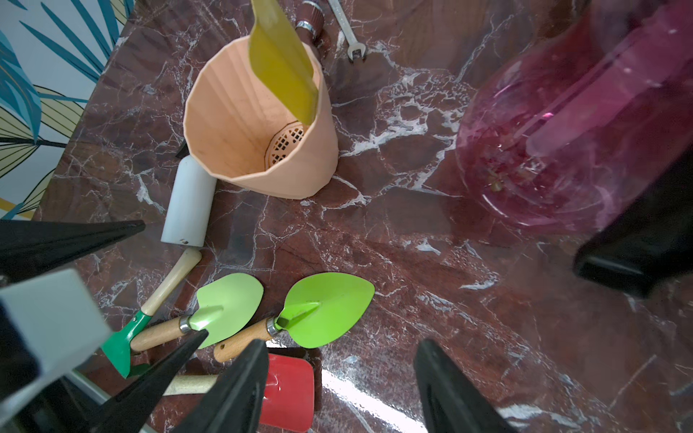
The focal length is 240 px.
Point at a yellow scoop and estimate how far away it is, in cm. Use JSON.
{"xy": [280, 62], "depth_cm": 15.7}
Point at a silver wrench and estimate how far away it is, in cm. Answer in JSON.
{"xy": [357, 48], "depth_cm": 33.8}
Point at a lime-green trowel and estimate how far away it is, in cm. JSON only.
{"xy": [328, 300], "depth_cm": 26.6}
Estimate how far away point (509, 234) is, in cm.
25.7
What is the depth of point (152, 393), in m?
0.15
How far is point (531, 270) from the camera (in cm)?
24.6
